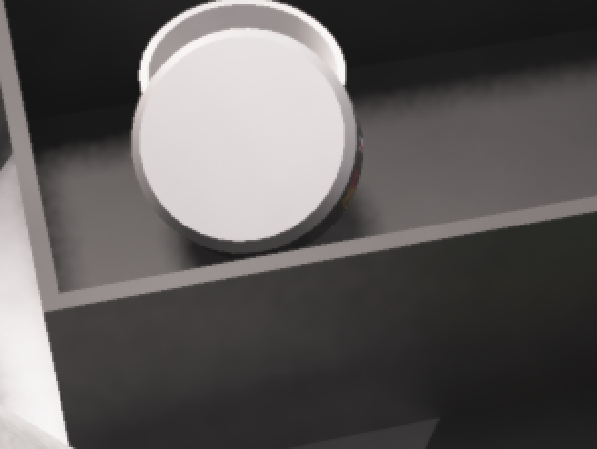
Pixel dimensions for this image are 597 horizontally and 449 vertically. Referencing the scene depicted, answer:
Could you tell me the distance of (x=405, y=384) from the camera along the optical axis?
73.0 cm

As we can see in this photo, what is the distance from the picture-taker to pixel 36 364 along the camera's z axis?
773mm

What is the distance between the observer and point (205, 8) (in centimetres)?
78.2

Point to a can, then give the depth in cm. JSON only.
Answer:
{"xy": [246, 144], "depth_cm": 69.8}

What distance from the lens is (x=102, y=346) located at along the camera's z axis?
26.19 inches

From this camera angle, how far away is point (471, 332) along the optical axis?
2.337 feet

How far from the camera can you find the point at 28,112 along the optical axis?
2.782ft

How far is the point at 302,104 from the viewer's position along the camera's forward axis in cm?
69.7

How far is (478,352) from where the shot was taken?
2.377 ft
